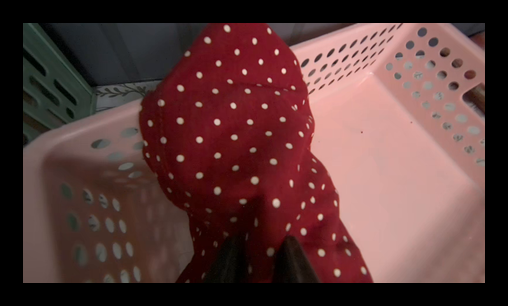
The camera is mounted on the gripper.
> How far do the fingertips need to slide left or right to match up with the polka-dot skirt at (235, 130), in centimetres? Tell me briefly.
Best guess: 1.0 cm left.
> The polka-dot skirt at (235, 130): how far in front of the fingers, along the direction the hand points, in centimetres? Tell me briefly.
Estimated 2.1 cm.
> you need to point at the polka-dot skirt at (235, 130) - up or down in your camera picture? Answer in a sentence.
Go up to aim at the polka-dot skirt at (235, 130).
